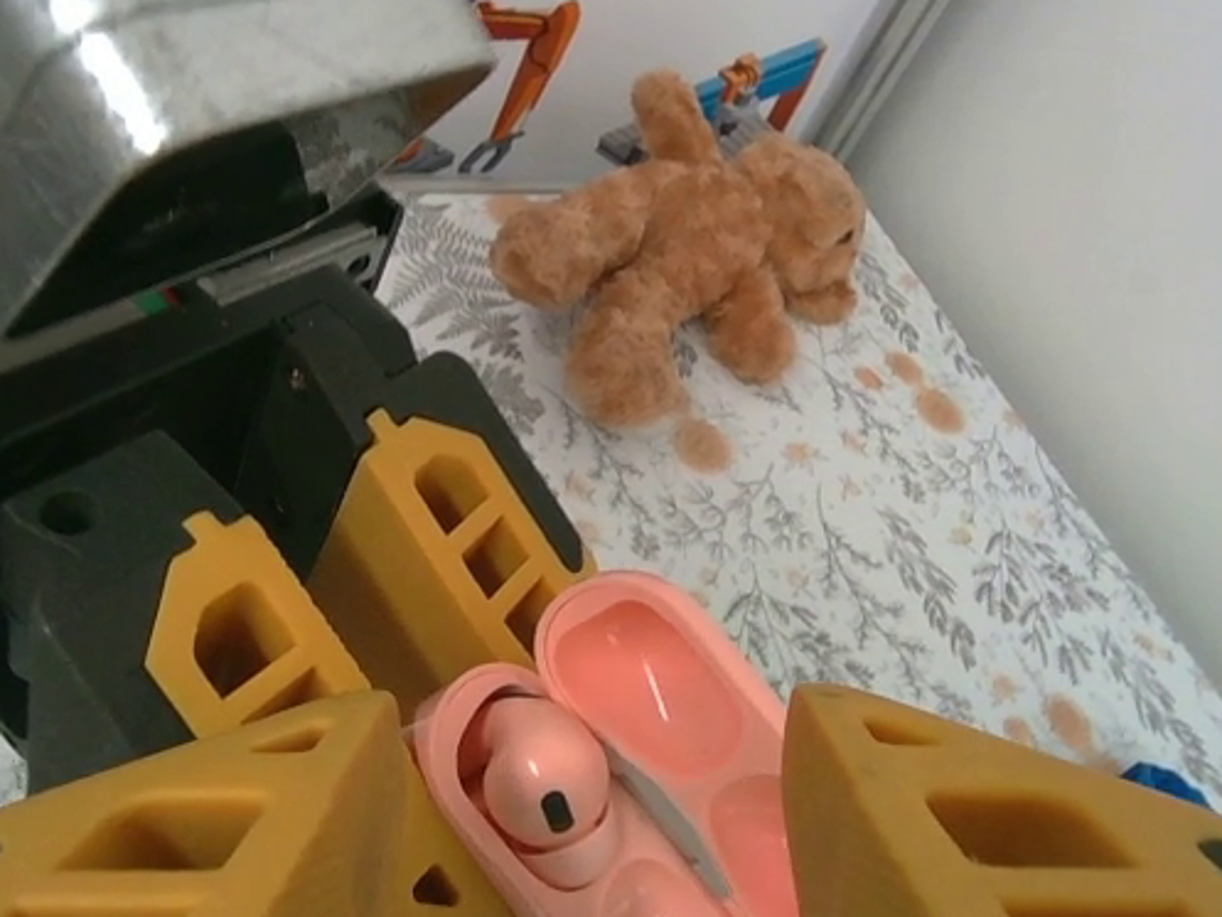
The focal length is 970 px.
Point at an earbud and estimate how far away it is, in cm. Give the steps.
Pixel: (539, 755)
Edge pixels: (516, 695), (579, 887)
Size in pixels = √((579 - 516)² + (887 - 695)²) = 202 px
Real size ≈ 2.4 cm
Depth = focal length × real size / size in pixels = 970 × 2.4 / 202 = 11.5 cm
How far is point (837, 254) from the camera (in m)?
0.679
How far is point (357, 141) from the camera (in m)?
0.088
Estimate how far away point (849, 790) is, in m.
0.073
